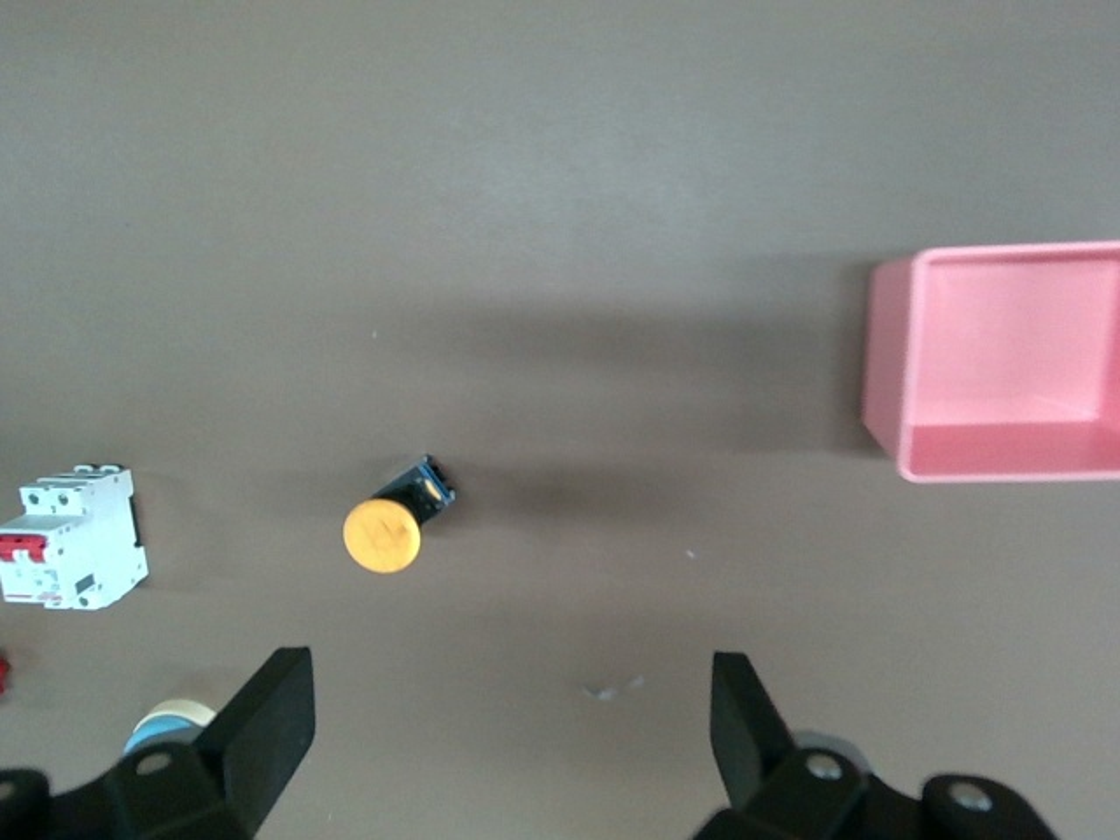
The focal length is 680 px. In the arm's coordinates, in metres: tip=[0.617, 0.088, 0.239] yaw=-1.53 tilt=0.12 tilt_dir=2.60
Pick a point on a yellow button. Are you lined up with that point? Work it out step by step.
Yellow button: at (378, 532)
Where the gripper would land: (569, 434)
Error right in the image: about -0.092 m
Error up in the image: about -0.031 m
Image right, in the arm's axes = (cos(yaw), sin(yaw)) = (cos(-1.53), sin(-1.53)) = (0.041, -0.999)
Image up, in the arm's axes = (-sin(yaw), cos(yaw)) = (0.999, 0.041)
Move = error right * image right + error up * image up = -0.092 * (0.041, -0.999) + (-0.031) * (0.999, 0.041) = (-0.035, 0.091) m
Goal = tip + move = (0.617, 0.088) + (-0.035, 0.091) = (0.582, 0.179) m
Distance to move = sqrt((-0.035)^2 + 0.091^2) = 0.097 m
Lined up (within 0.02 m)? 0.097 >= 0.02, so no
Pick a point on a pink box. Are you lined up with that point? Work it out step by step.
Pink box: at (993, 342)
Where the gripper would land: (569, 434)
Error right in the image: about 0.235 m
Error up in the image: about 0.053 m
Image right, in the arm's axes = (cos(yaw), sin(yaw)) = (cos(-1.53), sin(-1.53)) = (0.041, -0.999)
Image up, in the arm's axes = (-sin(yaw), cos(yaw)) = (0.999, 0.041)
Move = error right * image right + error up * image up = 0.235 * (0.041, -0.999) + 0.053 * (0.999, 0.041) = (0.063, -0.233) m
Goal = tip + move = (0.617, 0.088) + (0.063, -0.233) = (0.680, -0.145) m
Distance to move = sqrt(0.063^2 + (-0.233)^2) = 0.241 m
Lined up (within 0.02 m)? 0.241 >= 0.02, so no
